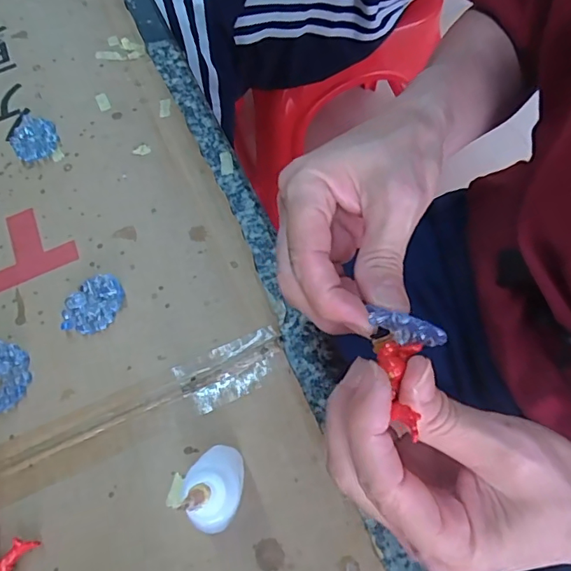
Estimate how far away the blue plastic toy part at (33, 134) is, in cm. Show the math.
Endpoints: (28, 111), (28, 164)
True size: about 3.7 cm
Apparent size = 164 - 111 = 53 px
Focal length: about 480 px
Depth = focal length * true size / apparent size = 480 * 3.7 / 53 = 33.5 cm
